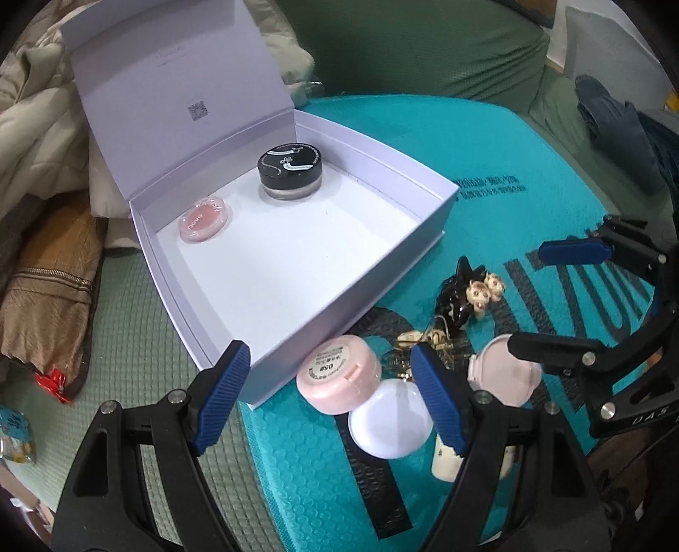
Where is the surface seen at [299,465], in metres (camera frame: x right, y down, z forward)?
(-0.021, 0.126, 0.136)

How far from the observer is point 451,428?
0.06m

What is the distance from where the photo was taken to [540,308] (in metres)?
0.19

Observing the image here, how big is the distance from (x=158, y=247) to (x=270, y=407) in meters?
0.18

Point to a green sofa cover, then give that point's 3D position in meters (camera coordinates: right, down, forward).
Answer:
(127,340), at (-0.192, 0.064, 0.185)

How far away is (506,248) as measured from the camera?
0.23 metres

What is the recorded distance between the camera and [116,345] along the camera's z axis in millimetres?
181

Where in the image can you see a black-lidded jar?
(289, 171)

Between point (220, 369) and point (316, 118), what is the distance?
27.1 cm

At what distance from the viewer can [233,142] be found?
0.25 meters

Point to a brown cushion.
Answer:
(50, 263)

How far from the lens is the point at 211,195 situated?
27.0cm

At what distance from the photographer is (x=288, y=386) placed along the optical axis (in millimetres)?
167

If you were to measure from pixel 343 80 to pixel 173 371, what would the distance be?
1.819 feet

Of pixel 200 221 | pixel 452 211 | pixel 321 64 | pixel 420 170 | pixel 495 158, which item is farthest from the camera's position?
pixel 321 64

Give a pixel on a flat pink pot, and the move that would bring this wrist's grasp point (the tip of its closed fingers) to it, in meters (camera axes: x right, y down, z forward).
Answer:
(205,219), offset (-0.125, -0.087, 0.104)

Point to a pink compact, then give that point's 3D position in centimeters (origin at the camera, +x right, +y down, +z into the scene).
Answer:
(338,379), at (0.4, 5.7, 13.2)

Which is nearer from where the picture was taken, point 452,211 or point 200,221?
point 200,221

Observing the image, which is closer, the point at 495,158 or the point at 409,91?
the point at 495,158

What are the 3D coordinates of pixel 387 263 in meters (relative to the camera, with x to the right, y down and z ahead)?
(0.035, -0.006, 0.161)

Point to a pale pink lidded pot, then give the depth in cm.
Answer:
(506, 375), 14.8 cm

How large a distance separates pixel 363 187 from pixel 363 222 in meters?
0.05

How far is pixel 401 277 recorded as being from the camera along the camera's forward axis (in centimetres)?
20.6
